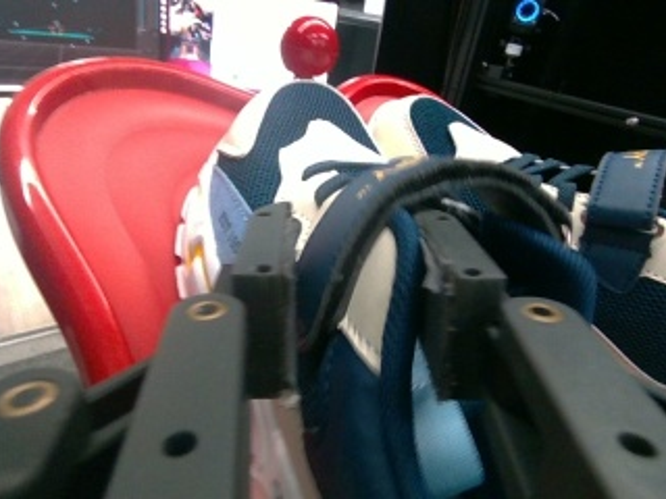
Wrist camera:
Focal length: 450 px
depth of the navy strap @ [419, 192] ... 9.6 cm
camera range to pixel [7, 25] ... 113.9 cm
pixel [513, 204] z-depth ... 11.8 cm
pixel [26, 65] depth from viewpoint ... 120.6 cm
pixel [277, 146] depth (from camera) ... 16.4 cm
